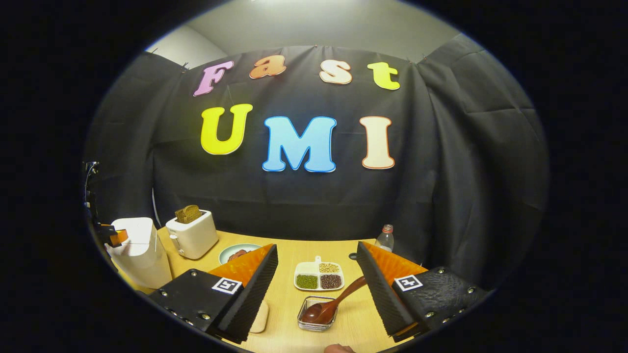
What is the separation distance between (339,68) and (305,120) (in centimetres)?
48.4

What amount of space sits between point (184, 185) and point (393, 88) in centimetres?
138.7

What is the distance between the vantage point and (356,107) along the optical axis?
0.70 metres

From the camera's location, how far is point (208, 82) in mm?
654

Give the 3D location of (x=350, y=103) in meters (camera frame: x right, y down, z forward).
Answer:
(0.181, -0.435, 0.700)

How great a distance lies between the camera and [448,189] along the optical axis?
0.51 m

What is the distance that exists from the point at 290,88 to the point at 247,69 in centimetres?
38.3

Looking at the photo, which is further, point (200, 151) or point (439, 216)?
point (200, 151)

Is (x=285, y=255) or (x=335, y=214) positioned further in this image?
(x=335, y=214)

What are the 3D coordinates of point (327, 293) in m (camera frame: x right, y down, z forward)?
(0.037, 0.361, 0.325)

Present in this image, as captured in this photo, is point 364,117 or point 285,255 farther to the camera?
point 364,117

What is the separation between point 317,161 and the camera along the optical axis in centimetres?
69.1

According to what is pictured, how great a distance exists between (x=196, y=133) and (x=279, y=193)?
25.04 inches

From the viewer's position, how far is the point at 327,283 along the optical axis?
1.198 feet

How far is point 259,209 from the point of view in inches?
27.33

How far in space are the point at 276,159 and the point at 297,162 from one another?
0.10m

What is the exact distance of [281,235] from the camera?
2.283 ft

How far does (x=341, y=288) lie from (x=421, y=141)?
2.626 feet

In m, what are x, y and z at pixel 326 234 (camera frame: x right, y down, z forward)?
(0.053, 0.292, 0.693)

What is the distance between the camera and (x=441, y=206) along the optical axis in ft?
1.73

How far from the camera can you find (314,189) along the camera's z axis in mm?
692
